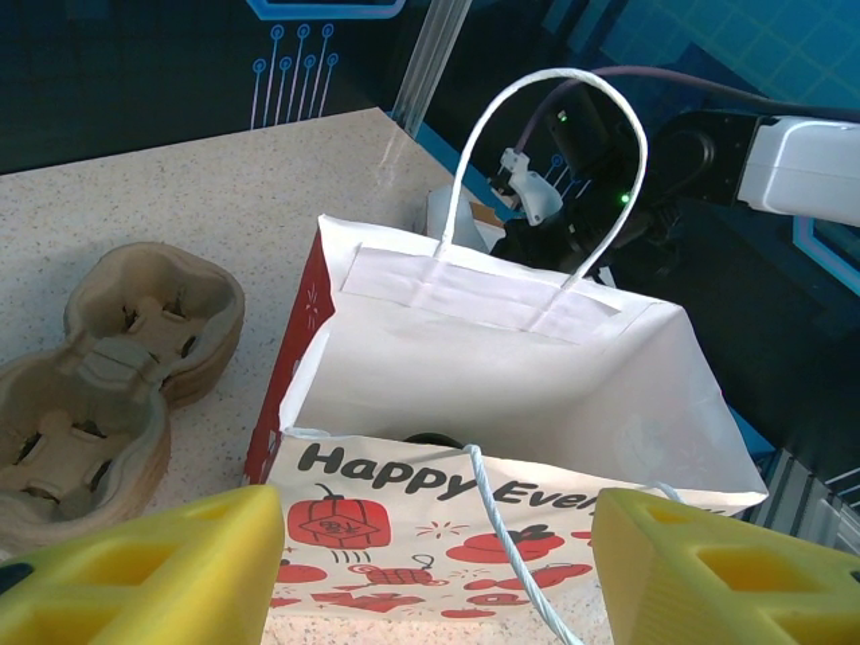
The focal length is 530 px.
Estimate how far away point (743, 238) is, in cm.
61.0
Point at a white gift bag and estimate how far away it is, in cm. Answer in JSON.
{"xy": [578, 382], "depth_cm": 34.7}
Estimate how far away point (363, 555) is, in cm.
25.4
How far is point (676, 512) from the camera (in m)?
0.078
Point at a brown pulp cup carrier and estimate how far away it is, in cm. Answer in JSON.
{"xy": [153, 316], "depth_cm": 40.3}
